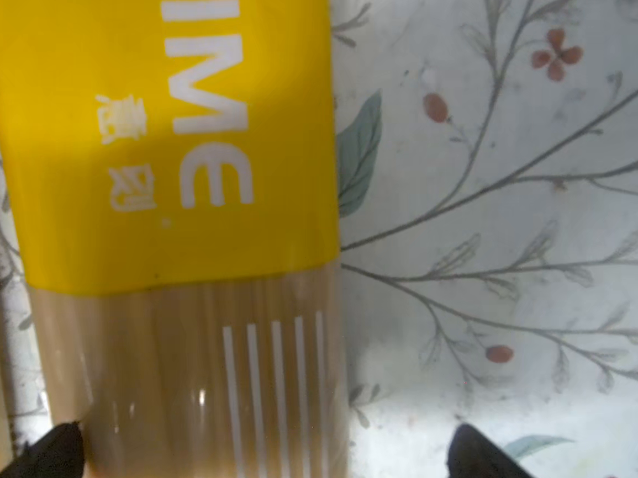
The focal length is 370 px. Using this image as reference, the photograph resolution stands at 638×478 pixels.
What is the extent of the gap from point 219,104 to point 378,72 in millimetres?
48

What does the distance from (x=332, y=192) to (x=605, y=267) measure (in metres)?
0.085

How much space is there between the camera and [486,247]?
11.5 cm

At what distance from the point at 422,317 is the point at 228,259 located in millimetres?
64

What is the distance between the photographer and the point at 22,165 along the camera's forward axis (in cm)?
7.2

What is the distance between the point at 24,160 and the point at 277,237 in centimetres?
5.7

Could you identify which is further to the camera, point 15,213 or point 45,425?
point 45,425

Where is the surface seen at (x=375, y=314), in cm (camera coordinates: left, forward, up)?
(-1.6, 11.5, -2.1)

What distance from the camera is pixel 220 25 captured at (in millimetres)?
72

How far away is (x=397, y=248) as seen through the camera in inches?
4.42

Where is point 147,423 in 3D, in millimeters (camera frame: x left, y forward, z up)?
(41, 84, -41)

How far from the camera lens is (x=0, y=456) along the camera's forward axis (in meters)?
0.102

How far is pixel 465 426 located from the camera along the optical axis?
9.9 centimetres

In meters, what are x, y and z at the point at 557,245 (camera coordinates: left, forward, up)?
(-0.067, 0.118, -0.002)

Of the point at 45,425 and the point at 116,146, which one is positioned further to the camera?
the point at 45,425

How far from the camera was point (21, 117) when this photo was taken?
0.228 feet

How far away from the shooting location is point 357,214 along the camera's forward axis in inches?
4.29

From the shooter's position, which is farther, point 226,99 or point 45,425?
point 45,425

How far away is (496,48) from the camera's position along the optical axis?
10.5cm

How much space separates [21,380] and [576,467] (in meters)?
0.179
